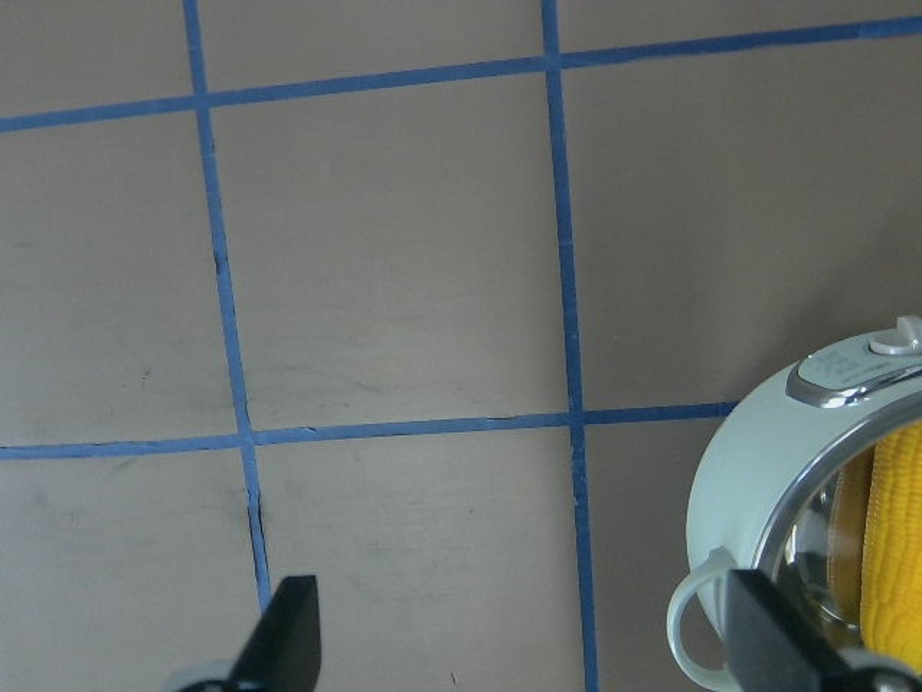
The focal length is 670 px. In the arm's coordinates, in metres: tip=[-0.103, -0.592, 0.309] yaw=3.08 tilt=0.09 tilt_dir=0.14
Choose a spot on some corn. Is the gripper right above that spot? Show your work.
Corn: at (891, 562)
Going straight down, the gripper lands at: (523, 376)
Error right in the picture ≈ 0.208 m
Error up in the picture ≈ -0.092 m
Picture right, in the arm's axes = (cos(yaw), sin(yaw)) = (cos(3.08), sin(3.08)) = (-0.998, 0.062)
Picture up, in the arm's axes = (-sin(yaw), cos(yaw)) = (-0.062, -0.998)
Move = error right × picture right + error up × picture up = 0.208 × (-0.998, 0.062) + (-0.092) × (-0.062, -0.998) = (-0.202, 0.105) m
Target = tip + move = (-0.103, -0.592) + (-0.202, 0.105) = (-0.305, -0.487) m
Distance to move = √((-0.202)² + 0.105²) = 0.228 m
Lined up (within 0.02 m)? 0.228 ≥ 0.02, so no
